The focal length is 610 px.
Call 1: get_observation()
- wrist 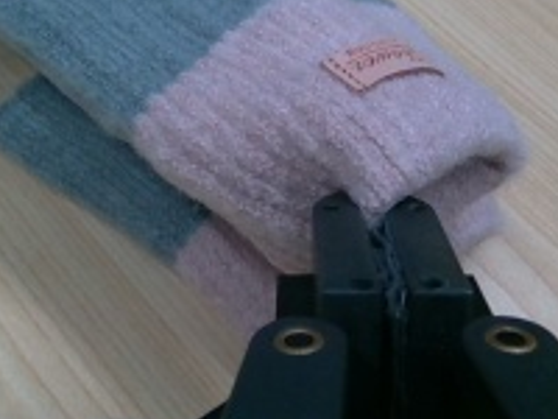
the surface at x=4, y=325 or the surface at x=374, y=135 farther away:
the surface at x=4, y=325
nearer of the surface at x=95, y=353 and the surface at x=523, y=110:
the surface at x=95, y=353
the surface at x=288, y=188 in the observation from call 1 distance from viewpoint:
4 inches
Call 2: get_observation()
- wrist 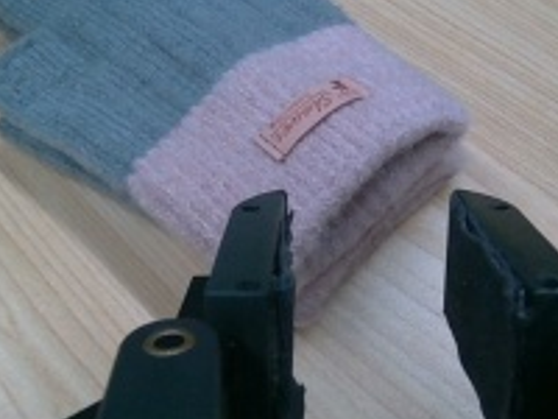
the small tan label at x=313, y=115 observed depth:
6 inches
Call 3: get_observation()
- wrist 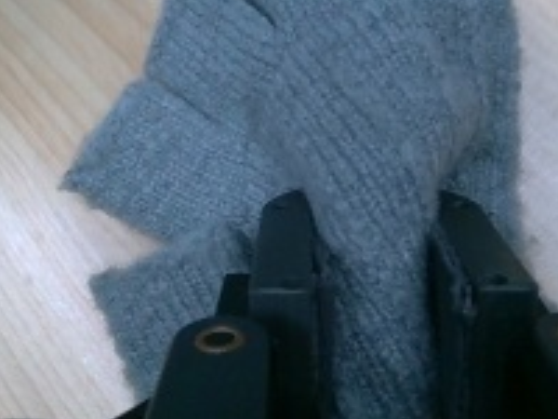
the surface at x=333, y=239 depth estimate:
4 inches
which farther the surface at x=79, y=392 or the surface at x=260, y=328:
the surface at x=79, y=392
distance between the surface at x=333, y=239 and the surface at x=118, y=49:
4 inches
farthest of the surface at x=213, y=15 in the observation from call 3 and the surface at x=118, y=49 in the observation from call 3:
the surface at x=118, y=49 in the observation from call 3
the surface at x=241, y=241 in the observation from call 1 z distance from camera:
6 inches
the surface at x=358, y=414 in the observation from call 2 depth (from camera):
6 inches
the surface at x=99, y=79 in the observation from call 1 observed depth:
5 inches
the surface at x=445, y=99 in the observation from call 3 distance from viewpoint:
4 inches
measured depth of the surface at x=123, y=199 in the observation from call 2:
7 inches
